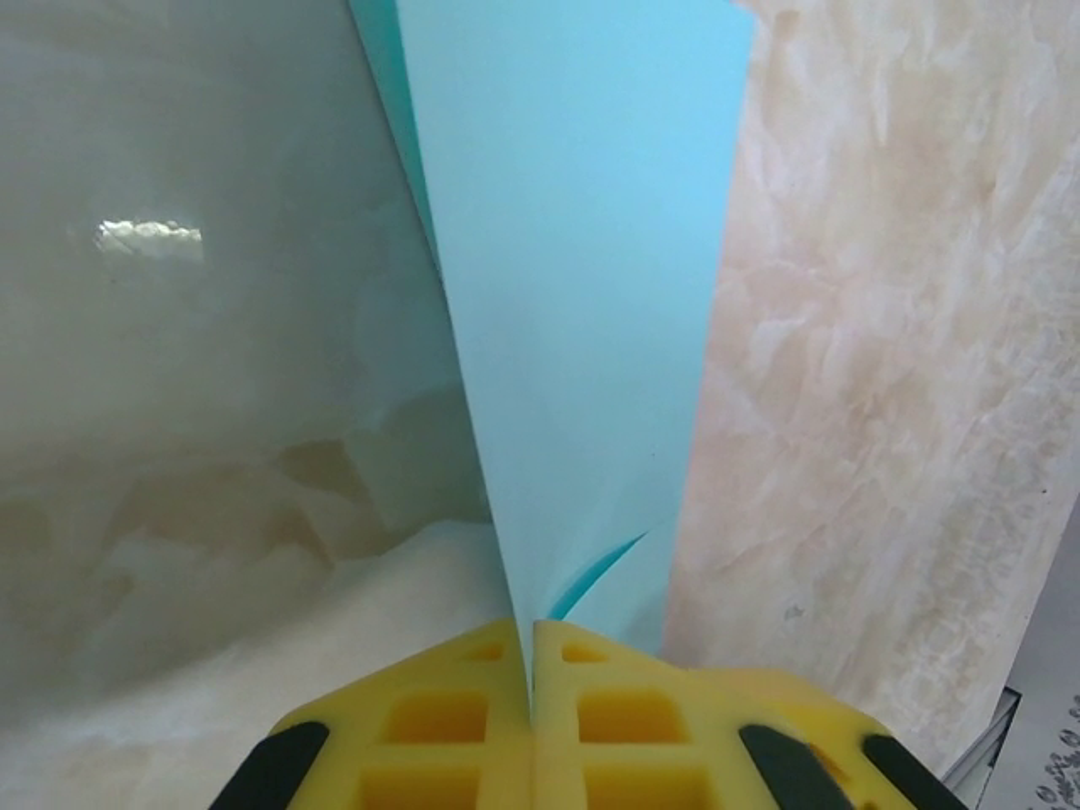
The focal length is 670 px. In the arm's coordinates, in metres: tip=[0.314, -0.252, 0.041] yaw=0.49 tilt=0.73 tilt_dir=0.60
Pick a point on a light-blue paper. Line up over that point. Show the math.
Light-blue paper: pixel (564, 127)
Going straight down, the gripper lands at: (428, 567)
Gap right in the image ~ 0.028 m
Gap up in the image ~ 0.070 m
Image right, in the arm's axes = (cos(yaw), sin(yaw)) = (cos(0.49), sin(0.49)) = (0.882, 0.471)
Image up, in the arm's axes = (-sin(yaw), cos(yaw)) = (-0.471, 0.882)
Move = gap right * image right + gap up * image up = 0.028 * (0.882, 0.471) + 0.070 * (-0.471, 0.882) = (-0.008, 0.075) m
Target = tip + move = (0.314, -0.252) + (-0.008, 0.075) = (0.306, -0.177) m
Length of the move = sqrt((-0.008)**2 + 0.075**2) = 0.075 m
Lined up before moving (within 0.02 m)? 0.075 >= 0.02, so no
